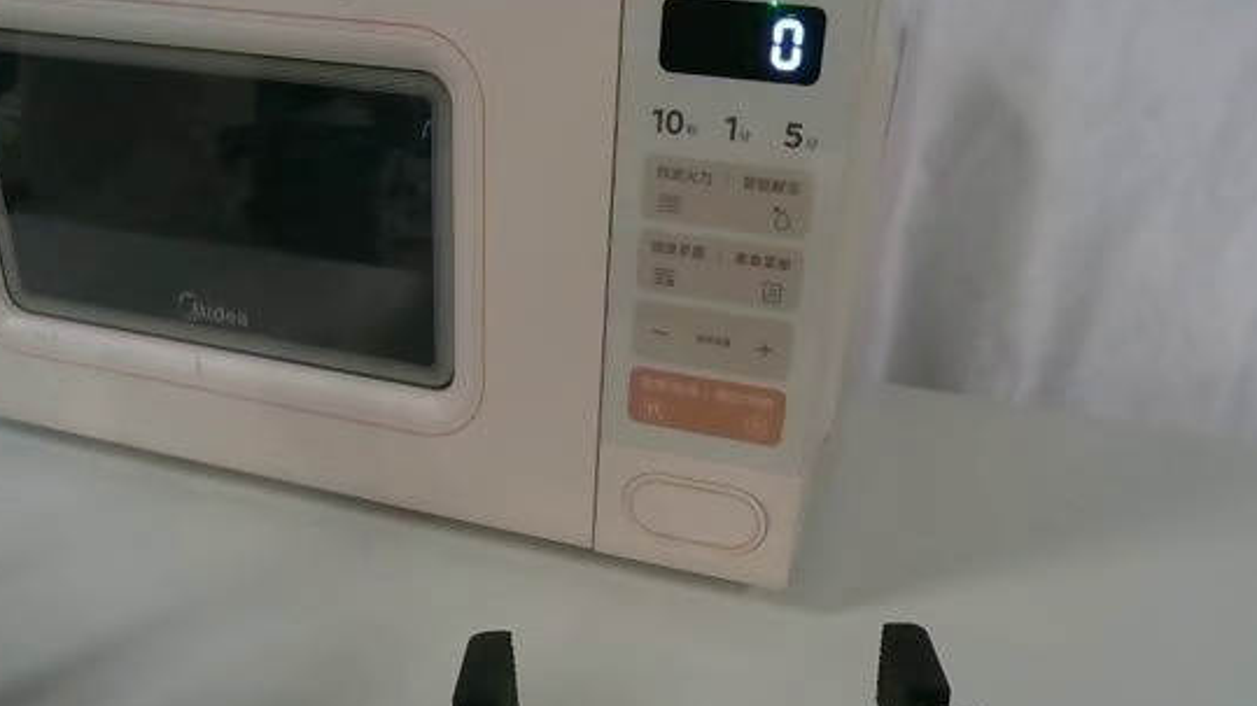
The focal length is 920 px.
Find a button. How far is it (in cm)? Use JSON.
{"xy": [705, 513], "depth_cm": 35.5}
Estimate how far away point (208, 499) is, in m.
0.410
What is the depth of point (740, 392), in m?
0.333
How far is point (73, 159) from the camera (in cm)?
37.5
